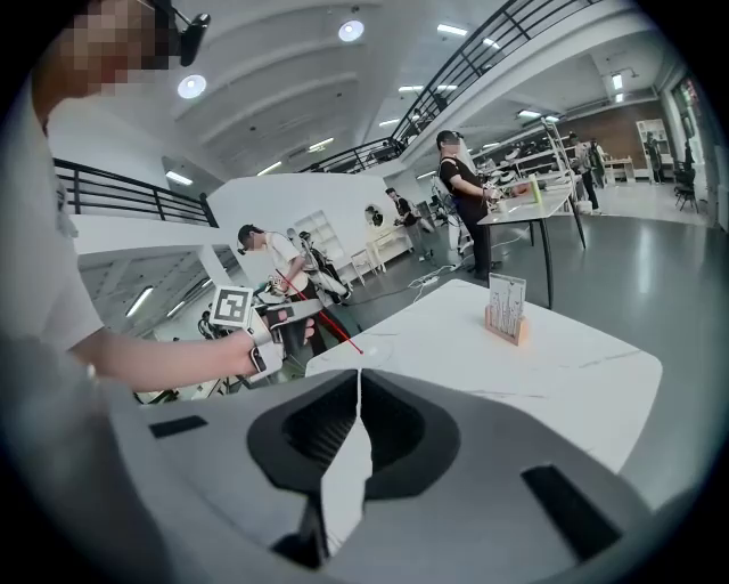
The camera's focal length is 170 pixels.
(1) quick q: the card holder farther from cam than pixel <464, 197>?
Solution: No
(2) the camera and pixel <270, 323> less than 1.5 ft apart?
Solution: Yes
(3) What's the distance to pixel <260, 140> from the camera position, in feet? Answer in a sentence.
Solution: The range from the camera to pixel <260, 140> is 14.7 ft.
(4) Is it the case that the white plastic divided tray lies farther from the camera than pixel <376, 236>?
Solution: I don't see a white plastic divided tray.
